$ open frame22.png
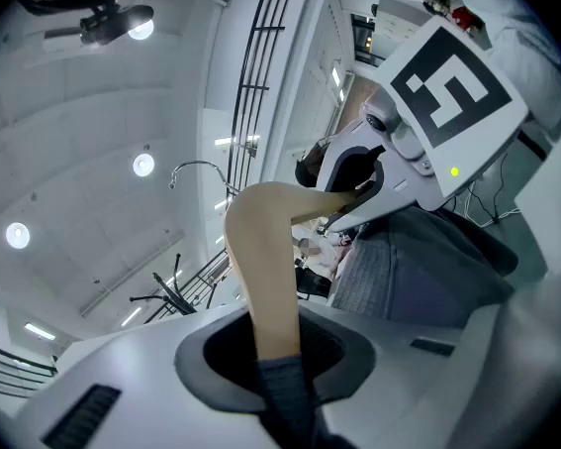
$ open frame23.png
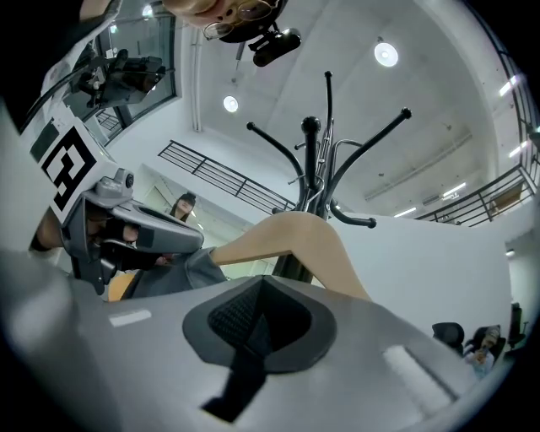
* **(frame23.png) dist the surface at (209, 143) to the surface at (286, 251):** 5.31 metres
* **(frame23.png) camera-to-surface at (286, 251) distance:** 0.11 metres
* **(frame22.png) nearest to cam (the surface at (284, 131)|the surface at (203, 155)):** the surface at (284, 131)
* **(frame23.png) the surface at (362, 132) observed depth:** 3.20 metres
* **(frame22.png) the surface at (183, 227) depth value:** 5.38 metres
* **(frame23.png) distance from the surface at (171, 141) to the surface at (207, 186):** 2.67 metres
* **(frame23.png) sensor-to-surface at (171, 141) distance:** 3.82 metres
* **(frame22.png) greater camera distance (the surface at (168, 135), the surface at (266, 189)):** the surface at (168, 135)
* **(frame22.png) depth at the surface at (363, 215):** 0.13 metres
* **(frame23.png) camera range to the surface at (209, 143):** 4.15 metres
